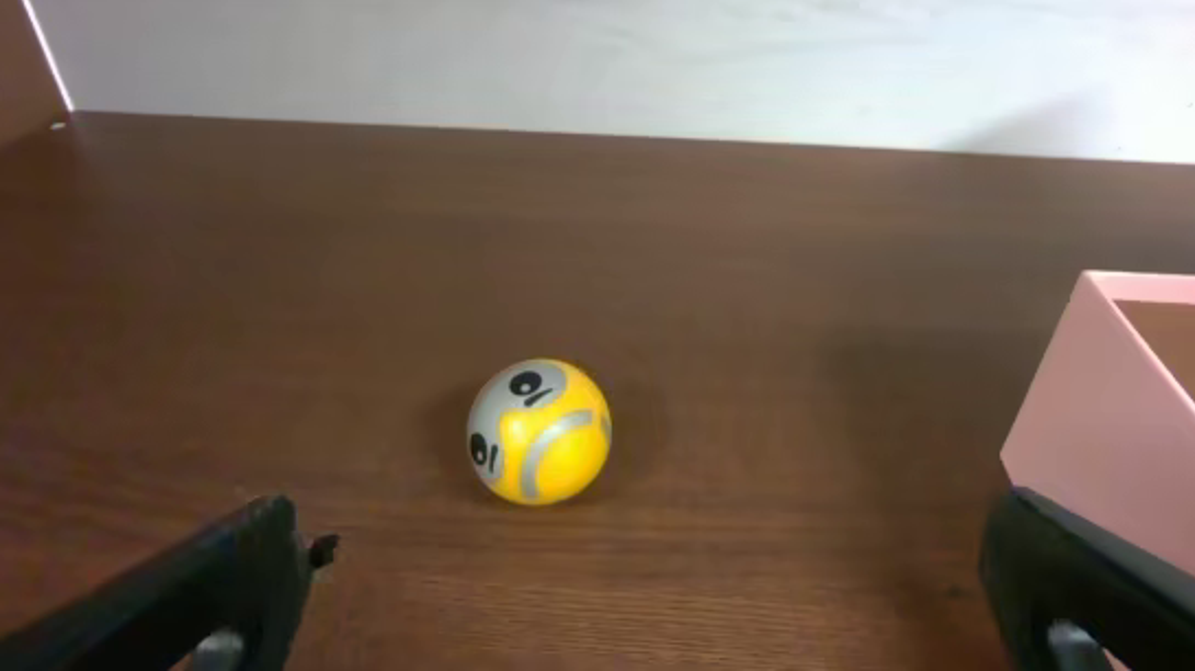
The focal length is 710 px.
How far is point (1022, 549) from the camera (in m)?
0.086
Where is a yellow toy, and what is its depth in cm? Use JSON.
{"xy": [540, 417], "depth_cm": 27.4}
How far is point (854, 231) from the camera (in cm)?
49.4
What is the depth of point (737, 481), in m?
0.312
